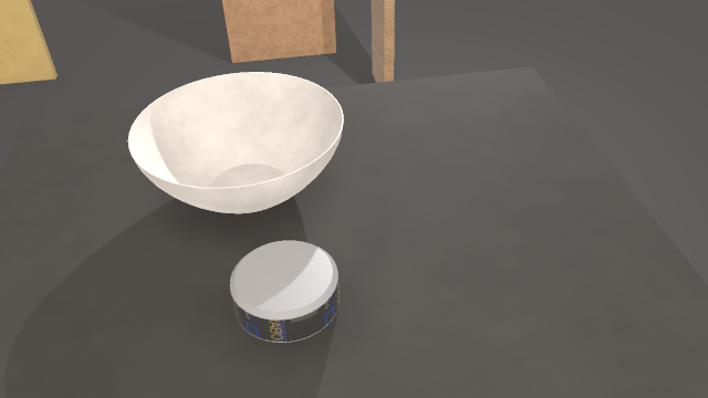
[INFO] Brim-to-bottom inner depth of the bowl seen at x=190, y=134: 75 mm
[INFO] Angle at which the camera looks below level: 39 deg
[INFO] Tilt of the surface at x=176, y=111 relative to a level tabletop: 65 deg
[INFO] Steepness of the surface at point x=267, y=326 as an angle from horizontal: 90 deg
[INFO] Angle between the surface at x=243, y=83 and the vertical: 17 deg
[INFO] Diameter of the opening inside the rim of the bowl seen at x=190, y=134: 194 mm
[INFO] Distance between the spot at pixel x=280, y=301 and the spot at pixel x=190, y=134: 254 mm
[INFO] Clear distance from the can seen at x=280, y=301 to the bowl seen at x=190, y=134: 37 mm
